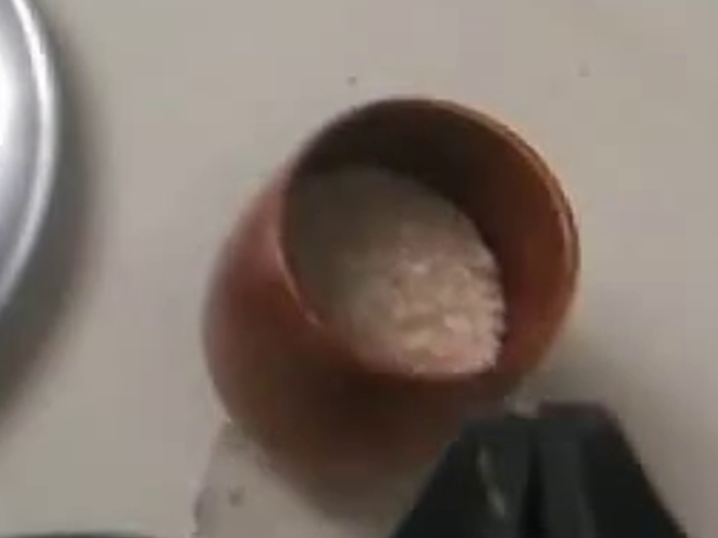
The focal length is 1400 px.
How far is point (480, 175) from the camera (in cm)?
32.3
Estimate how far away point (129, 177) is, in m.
0.359
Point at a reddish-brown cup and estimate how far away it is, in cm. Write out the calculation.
Position in the image: (337, 417)
Endpoints: (248, 426), (528, 146)
Span in the image = sqrt((528 - 248)**2 + (426 - 146)**2) = 396 px
Physical span ~ 8.6 cm
Distance from the camera = focal length * physical span / span in the image = 1400 * 8.6 / 396 = 30.4 cm
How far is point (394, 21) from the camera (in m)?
0.415
